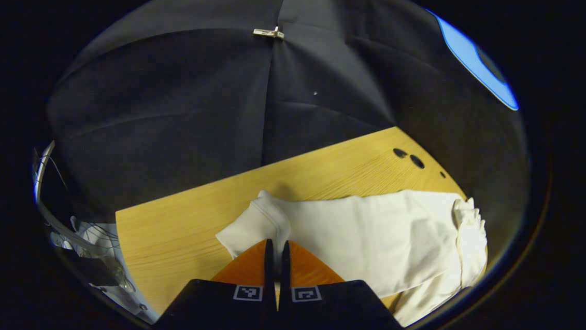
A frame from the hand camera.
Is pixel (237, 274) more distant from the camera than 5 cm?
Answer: Yes
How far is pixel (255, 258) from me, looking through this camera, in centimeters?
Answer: Around 9.5 cm.
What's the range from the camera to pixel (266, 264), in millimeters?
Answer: It's 88 mm away.
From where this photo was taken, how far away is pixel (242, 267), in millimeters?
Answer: 82 mm.
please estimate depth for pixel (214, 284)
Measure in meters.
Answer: Pixel (214, 284) sits about 0.055 m away.
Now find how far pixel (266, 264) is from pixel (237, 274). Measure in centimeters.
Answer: I get 2.2 cm.
